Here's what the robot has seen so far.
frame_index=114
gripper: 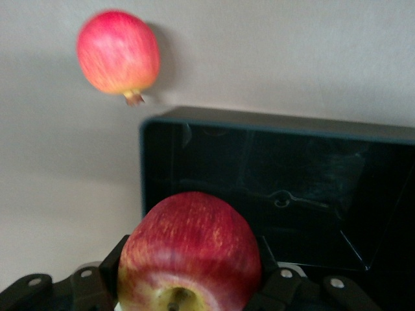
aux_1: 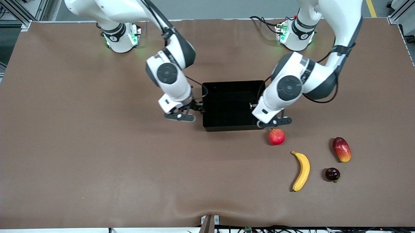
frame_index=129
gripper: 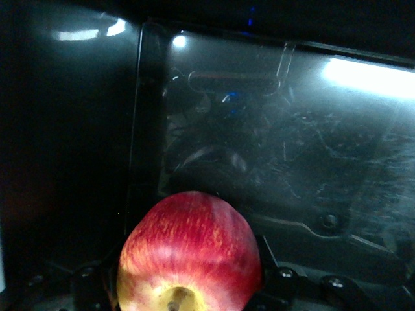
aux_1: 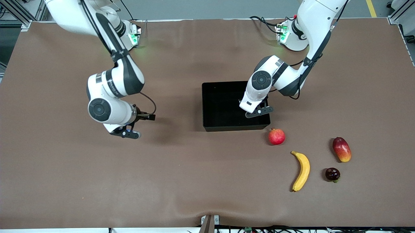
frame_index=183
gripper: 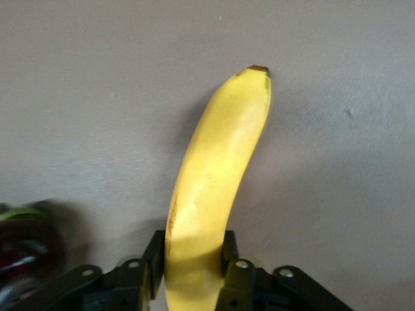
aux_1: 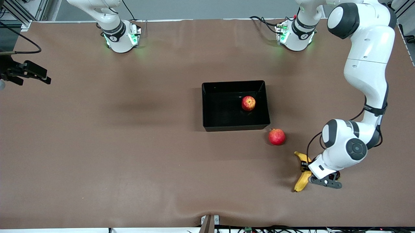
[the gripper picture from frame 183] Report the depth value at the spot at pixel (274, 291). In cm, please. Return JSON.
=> {"answer_cm": 10.6}
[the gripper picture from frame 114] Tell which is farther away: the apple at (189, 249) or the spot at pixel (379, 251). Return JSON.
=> {"answer": "spot at pixel (379, 251)"}
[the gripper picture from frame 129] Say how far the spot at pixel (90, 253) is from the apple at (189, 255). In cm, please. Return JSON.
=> {"answer_cm": 8.6}
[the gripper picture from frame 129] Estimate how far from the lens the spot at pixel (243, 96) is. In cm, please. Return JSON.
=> {"answer_cm": 15.8}
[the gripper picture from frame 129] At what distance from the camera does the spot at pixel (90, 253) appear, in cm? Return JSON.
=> {"answer_cm": 15.8}
